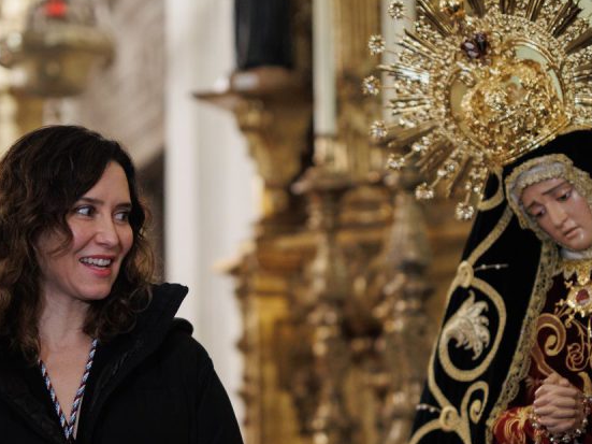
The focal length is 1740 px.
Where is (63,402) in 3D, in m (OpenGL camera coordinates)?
(-0.50, -0.39, -3.79)

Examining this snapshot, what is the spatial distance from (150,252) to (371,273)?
384 centimetres

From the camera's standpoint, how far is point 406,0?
7.50 m

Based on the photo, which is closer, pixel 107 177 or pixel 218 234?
pixel 107 177

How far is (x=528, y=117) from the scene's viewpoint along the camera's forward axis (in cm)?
479

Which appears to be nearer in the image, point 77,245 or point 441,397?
point 77,245

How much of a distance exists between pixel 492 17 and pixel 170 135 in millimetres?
5834

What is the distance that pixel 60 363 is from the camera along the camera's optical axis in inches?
152

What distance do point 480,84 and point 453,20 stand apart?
7.6 inches

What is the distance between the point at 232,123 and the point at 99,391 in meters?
6.33

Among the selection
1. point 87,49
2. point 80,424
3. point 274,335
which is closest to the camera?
point 80,424

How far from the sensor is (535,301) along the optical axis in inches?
189

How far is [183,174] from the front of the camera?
10.3m

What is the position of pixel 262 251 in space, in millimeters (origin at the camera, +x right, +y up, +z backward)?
(-168, -146, -8795)

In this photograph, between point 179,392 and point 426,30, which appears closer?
point 179,392

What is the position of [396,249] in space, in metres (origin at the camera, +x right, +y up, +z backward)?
(0.41, -0.11, -7.07)

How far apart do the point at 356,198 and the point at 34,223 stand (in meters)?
4.35

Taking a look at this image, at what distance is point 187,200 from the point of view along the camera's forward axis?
10.2 metres

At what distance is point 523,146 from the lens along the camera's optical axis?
4.78m

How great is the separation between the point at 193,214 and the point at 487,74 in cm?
542

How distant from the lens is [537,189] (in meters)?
4.65

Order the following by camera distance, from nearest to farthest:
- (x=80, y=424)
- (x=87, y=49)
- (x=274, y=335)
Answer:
(x=80, y=424) → (x=274, y=335) → (x=87, y=49)

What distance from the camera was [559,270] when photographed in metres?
4.79
